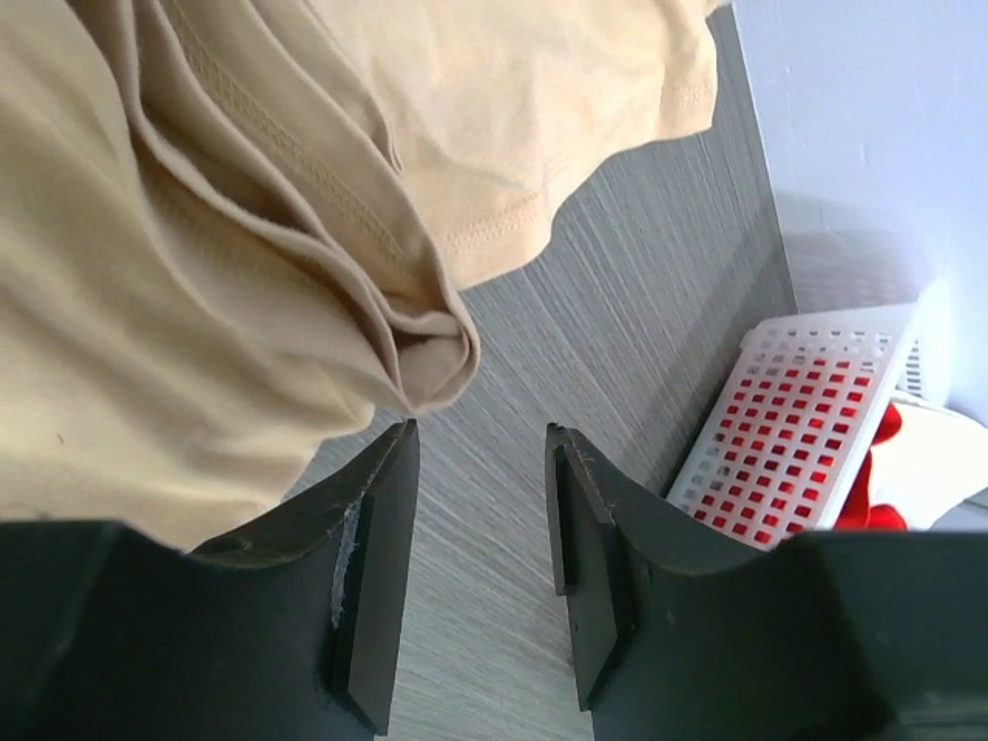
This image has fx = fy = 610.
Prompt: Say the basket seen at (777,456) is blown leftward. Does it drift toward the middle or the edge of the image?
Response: the middle

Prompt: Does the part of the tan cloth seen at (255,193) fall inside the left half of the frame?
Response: yes

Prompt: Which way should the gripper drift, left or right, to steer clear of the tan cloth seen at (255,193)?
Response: right

